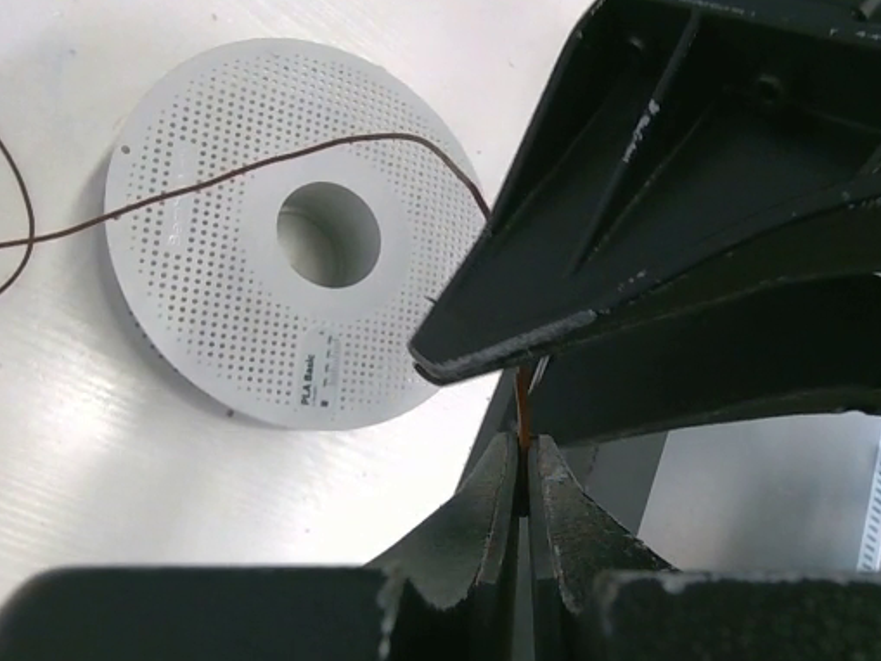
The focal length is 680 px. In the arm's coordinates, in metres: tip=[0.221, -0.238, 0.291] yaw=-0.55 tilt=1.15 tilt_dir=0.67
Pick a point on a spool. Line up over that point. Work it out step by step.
Spool: pixel (281, 282)
Going straight down, the gripper lands at: (218, 461)
Gap right in the picture ≈ 0.009 m
Gap up in the picture ≈ 0.085 m
Picture right, in the arm's axes = (cos(yaw), sin(yaw)) = (cos(-0.55), sin(-0.55)) = (0.853, -0.523)
Picture up, in the arm's axes = (-sin(yaw), cos(yaw)) = (0.523, 0.853)
Move = gap right × picture right + gap up × picture up = 0.009 × (0.853, -0.523) + 0.085 × (0.523, 0.853) = (0.052, 0.068) m
Target = tip + move = (0.221, -0.238) + (0.052, 0.068) = (0.273, -0.170) m
Distance to move = √(0.052² + 0.068²) = 0.086 m
Lined up to begin with (within 0.02 m)? 0.086 ≥ 0.02, so no
